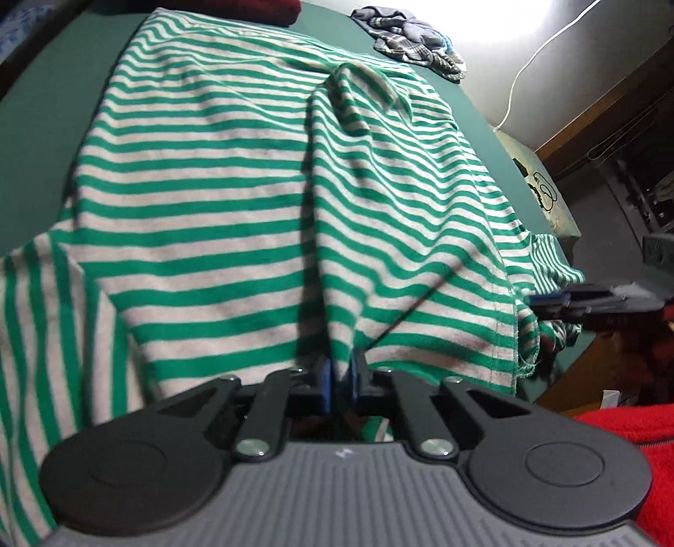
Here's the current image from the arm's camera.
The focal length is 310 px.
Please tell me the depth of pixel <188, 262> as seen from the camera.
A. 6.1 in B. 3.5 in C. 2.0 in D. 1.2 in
A
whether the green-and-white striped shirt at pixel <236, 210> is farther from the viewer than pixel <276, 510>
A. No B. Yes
B
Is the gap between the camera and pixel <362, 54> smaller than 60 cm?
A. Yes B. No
A
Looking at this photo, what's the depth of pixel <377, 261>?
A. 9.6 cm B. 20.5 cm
B
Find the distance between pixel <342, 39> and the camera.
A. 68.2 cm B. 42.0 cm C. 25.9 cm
B
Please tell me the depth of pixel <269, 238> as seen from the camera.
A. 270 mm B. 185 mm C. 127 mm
B
